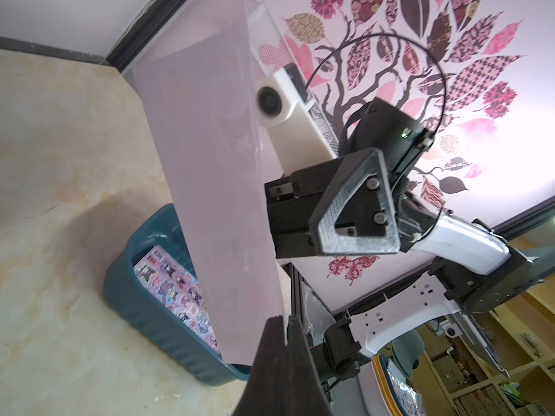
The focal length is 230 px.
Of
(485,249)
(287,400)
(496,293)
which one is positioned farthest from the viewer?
(496,293)

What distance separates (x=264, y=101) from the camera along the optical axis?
17.7 cm

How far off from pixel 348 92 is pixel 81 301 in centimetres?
66.4

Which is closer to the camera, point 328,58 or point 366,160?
point 366,160

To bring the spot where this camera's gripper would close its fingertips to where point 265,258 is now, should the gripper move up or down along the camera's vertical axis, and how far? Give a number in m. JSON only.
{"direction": "up", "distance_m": 0.023}

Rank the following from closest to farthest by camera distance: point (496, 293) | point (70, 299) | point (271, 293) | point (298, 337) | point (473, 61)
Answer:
1. point (298, 337)
2. point (271, 293)
3. point (70, 299)
4. point (496, 293)
5. point (473, 61)

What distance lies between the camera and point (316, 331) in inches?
27.33

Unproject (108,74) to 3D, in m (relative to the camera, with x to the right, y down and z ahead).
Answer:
(-0.370, -0.275, 0.502)

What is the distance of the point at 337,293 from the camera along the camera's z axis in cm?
88.7

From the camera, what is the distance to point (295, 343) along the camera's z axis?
0.256 ft

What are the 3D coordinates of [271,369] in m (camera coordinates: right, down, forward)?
(-0.002, 0.043, 0.068)

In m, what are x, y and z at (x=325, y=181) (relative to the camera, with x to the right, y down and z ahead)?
(0.036, -0.019, 0.173)

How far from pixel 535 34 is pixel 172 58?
88.0 centimetres

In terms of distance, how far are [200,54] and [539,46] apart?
88.3 centimetres

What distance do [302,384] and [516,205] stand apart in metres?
1.001

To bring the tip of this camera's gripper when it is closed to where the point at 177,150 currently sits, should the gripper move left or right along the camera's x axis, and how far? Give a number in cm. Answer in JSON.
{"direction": "left", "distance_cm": 5.0}

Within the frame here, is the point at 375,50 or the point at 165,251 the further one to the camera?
the point at 375,50

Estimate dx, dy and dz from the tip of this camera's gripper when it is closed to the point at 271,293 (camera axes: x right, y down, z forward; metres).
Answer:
(-0.004, -0.006, 0.024)

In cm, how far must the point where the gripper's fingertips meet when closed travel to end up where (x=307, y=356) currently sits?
2.6

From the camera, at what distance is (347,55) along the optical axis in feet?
1.905

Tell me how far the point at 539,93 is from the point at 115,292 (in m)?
1.007

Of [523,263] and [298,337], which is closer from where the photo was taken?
[298,337]

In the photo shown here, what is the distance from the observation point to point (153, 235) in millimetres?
368

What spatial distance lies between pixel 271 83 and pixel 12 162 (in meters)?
0.314

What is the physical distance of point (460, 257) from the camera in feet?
1.045

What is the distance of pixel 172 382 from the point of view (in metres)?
0.291

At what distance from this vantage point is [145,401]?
258mm
